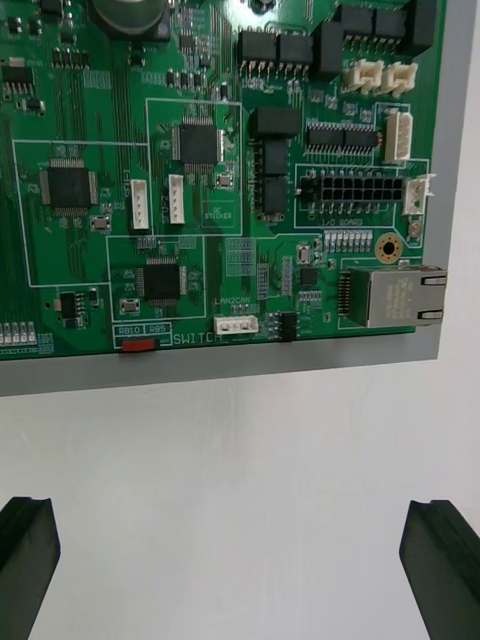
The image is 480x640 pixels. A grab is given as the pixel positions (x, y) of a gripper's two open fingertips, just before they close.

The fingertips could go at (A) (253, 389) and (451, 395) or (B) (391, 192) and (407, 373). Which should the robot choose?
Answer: B

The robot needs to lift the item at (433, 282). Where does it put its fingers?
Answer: [[381, 352], [392, 227]]

